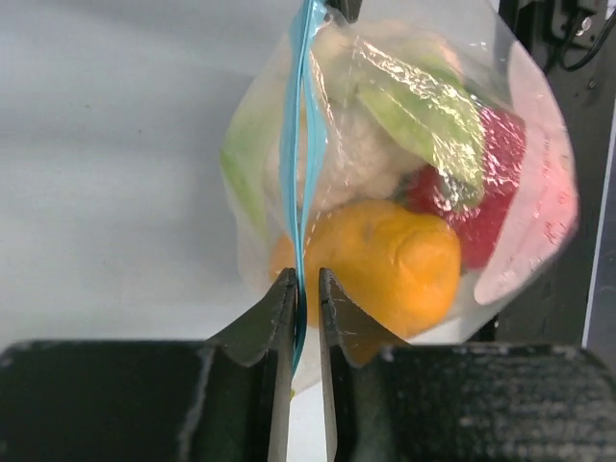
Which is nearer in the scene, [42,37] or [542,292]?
[42,37]

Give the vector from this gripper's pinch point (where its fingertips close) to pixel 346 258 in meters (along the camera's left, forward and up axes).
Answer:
(-0.015, 0.007, 0.006)

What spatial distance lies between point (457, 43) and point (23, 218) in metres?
0.362

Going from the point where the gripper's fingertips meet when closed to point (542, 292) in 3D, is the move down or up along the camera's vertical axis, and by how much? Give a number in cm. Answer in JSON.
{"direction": "down", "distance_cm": 4.5}

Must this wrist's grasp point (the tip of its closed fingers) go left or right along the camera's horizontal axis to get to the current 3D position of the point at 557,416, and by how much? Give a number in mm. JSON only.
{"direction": "right", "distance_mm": 21}

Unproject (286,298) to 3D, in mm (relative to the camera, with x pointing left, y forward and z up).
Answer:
(9, 108, -20)

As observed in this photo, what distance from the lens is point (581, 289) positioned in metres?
0.388

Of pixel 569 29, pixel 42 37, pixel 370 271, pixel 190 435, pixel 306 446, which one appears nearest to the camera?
pixel 190 435

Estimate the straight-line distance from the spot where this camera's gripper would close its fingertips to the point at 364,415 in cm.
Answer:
10.4

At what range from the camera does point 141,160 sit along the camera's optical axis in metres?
0.248

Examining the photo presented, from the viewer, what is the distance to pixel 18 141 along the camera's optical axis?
8.84 inches

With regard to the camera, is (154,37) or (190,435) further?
(154,37)

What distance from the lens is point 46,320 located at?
234mm

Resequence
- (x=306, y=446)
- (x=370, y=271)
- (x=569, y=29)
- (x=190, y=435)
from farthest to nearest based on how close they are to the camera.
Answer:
1. (x=569, y=29)
2. (x=306, y=446)
3. (x=370, y=271)
4. (x=190, y=435)

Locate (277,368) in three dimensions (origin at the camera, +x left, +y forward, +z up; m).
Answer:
(0.007, 0.064, -0.024)

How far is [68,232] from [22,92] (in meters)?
0.090

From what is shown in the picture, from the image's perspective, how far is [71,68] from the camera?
0.232 m

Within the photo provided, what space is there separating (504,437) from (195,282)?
0.258m

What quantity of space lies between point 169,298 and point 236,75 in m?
0.166

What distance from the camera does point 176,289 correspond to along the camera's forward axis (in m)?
0.260

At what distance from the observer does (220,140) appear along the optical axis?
0.264 metres

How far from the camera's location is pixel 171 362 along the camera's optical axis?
3.1cm

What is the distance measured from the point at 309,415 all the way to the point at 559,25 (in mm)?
418

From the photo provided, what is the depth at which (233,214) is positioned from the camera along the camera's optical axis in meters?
0.270

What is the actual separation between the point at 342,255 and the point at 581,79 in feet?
1.202

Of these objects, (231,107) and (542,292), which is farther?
(542,292)

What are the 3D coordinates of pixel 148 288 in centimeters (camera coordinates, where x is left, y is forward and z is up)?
(11.6, 25.4, -4.0)
